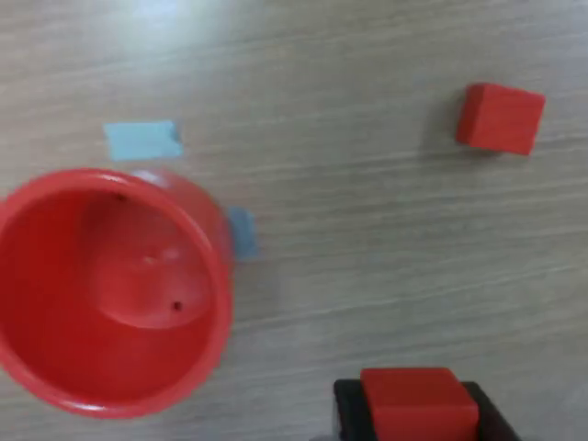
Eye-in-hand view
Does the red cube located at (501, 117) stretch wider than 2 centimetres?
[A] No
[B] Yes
[B]
